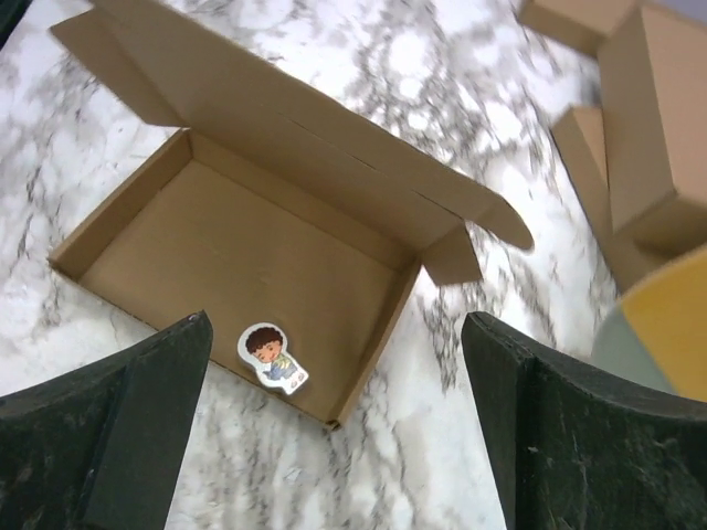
Which way should the box located at (x=221, y=248) slide to reach the farther side edge of the photo, left or right? Answer: right
Which half of the photo could be discarded by mistake without losing the part of the box located at (x=221, y=248), right or left? Answer: right
